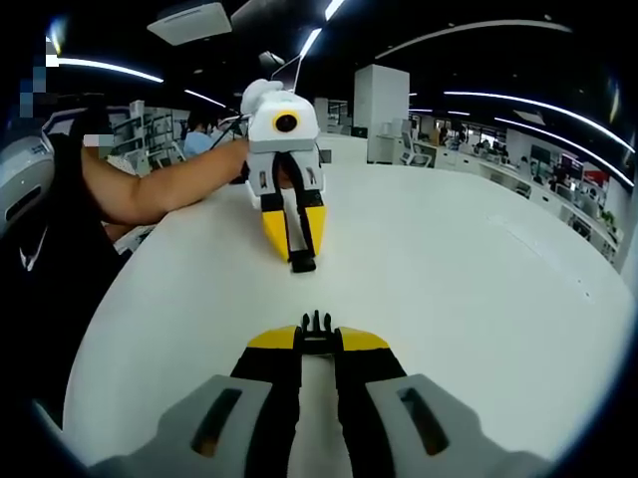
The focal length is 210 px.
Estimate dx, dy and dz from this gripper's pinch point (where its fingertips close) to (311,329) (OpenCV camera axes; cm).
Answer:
(-1.6, 0.6, 0.4)

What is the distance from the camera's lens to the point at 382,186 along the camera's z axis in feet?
1.390

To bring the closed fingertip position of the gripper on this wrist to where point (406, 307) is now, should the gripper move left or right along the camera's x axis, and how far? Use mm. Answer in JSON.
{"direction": "right", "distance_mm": 57}

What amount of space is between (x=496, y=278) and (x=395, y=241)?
131 mm

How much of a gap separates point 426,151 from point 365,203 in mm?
3264

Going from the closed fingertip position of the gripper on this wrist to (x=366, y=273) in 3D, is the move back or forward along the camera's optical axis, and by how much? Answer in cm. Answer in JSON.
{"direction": "forward", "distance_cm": 5.6}

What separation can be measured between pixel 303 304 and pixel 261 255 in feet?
0.254

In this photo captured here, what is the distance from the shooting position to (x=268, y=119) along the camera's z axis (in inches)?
6.70

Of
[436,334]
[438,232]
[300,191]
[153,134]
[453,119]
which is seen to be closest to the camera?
[436,334]

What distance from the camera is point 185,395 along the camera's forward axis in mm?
77

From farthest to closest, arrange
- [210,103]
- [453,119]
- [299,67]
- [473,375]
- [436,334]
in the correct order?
[210,103] → [453,119] → [299,67] → [436,334] → [473,375]

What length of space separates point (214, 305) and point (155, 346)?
0.062 m

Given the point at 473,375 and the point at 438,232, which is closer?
the point at 473,375

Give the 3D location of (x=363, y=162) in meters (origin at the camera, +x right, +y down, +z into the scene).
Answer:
(0.471, -0.786, 2.071)

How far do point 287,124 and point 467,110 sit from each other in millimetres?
6025

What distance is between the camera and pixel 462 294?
0.151 metres

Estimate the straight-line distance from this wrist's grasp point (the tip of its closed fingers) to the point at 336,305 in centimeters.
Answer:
2.4

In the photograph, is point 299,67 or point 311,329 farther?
point 299,67

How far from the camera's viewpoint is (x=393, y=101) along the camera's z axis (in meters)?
3.807

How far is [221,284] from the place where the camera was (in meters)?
0.167

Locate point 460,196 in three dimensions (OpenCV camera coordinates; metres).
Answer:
(0.332, -0.097, 0.406)

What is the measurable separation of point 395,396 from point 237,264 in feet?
0.578

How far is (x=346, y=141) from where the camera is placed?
1936mm

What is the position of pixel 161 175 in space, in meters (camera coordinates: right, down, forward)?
(-0.271, -0.108, 0.280)

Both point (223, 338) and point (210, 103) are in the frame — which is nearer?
point (223, 338)

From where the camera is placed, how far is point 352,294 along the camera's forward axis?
16.0 cm

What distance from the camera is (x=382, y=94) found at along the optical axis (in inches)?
146.46
